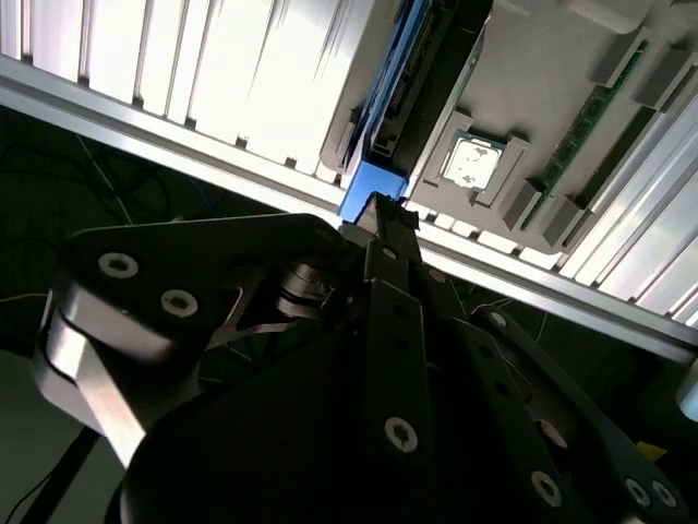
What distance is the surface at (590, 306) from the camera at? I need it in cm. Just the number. 38.9
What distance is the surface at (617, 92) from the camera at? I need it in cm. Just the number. 26.4
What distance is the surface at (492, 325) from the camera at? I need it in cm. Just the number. 11.6
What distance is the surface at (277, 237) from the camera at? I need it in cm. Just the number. 10.4
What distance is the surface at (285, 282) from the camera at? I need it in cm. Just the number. 11.0
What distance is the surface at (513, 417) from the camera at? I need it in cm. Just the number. 7.8
